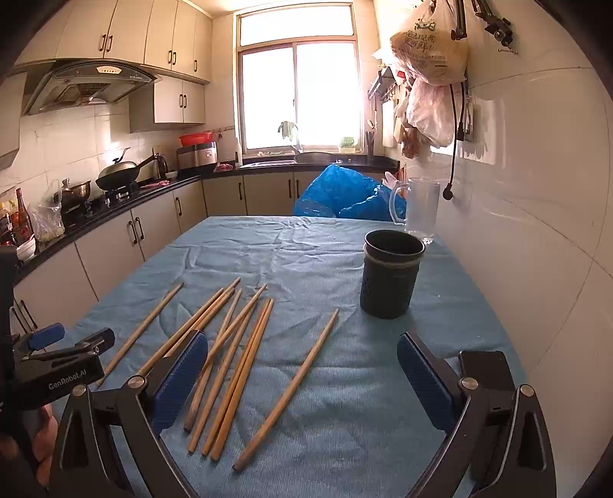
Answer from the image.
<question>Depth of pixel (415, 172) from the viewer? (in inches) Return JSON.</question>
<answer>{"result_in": 38.1}</answer>
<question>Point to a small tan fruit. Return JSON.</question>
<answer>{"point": null}</answer>
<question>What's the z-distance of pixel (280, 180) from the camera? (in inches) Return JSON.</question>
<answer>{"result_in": 58.1}</answer>
